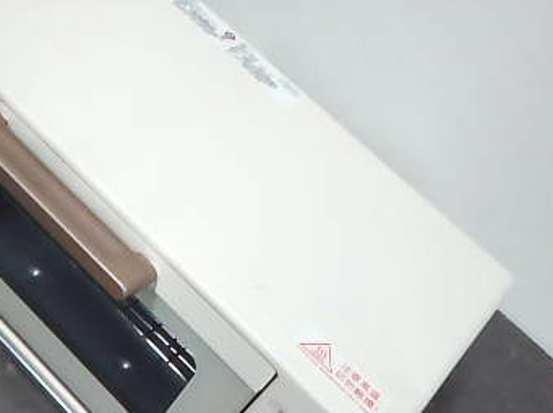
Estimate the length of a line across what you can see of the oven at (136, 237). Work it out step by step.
Actual size ≈ 27.3 cm
Edge pixels: (22, 366), (280, 75)
Size in the image = √((280 − 22)² + (366 − 75)²) = 389 px
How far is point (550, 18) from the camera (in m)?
0.64
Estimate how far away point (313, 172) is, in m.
0.47
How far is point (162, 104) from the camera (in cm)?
44.8
